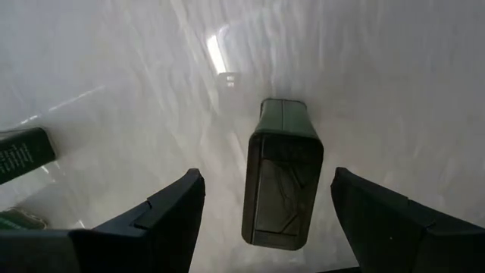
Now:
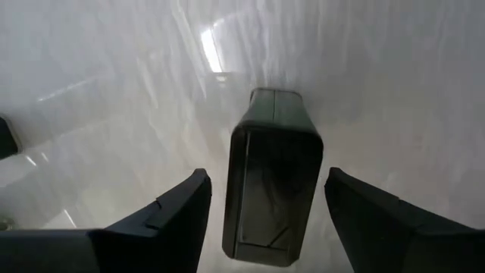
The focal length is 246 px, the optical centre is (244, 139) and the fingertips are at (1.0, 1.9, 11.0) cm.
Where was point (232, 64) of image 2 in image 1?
[239, 71]
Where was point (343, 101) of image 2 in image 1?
[344, 106]
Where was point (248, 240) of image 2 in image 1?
[263, 228]
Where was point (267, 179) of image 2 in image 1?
[279, 176]
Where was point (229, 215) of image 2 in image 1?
[248, 206]
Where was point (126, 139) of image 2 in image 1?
[146, 144]
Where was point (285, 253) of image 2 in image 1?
[294, 238]
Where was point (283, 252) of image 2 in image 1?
[293, 237]
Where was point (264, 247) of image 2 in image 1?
[277, 233]
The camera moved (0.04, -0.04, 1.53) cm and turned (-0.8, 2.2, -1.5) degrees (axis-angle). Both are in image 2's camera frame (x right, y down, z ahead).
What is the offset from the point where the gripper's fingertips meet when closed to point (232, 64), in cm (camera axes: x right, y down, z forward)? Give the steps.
Same point in image 1: (239, 71)
Lens distortion: small
Corrected for the turn = (239, 71) rotated by (0.8, -2.2, 1.5) degrees = (231, 67)
Parallax in y = 67 - 64 = 3 px, too small to triangulate
Estimated depth: about 15.2 cm
Right of the camera = (x - centre x) * depth / focal length = (232 - 244) * 15.2 / 246 = -0.7 cm
Down from the camera = (y - centre y) * depth / focal length = (64 - 139) * 15.2 / 246 = -4.6 cm
Offset = (right, down, depth) - fingertips = (-0.7, -4.6, 15.2) - (1.0, 1.9, 11.0) = (-1.7, -6.5, 4.2) cm
Between the fingers? no
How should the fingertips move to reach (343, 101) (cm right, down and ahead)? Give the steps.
Same point in image 1: (344, 106)
Lens distortion: small
Corrected for the turn = (344, 106) rotated by (0.8, -2.2, 1.5) degrees = (334, 105)
Parallax in x = 334 - 343 = -9 px, too small to triangulate
Estimated depth: about 15.3 cm
Right of the camera = (x - centre x) * depth / focal length = (343 - 244) * 15.3 / 246 = 6.2 cm
Down from the camera = (y - centre y) * depth / focal length = (101 - 139) * 15.3 / 246 = -2.4 cm
Offset = (right, down, depth) - fingertips = (6.2, -2.4, 15.3) - (1.0, 1.9, 11.0) = (5.2, -4.3, 4.3) cm
Between the fingers? no
